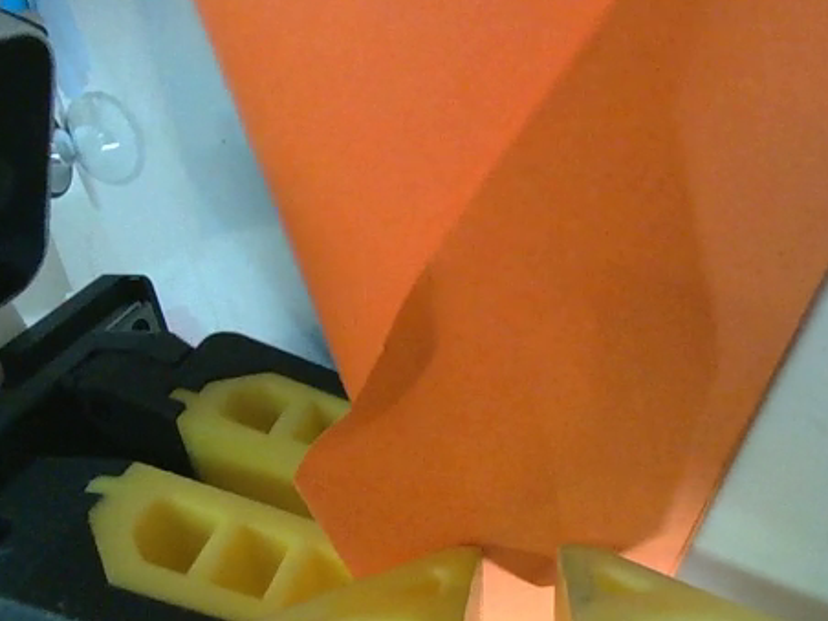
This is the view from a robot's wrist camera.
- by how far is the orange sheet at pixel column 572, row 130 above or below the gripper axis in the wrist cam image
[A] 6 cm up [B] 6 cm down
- A
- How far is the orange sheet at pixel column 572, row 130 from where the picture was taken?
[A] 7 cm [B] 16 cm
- A
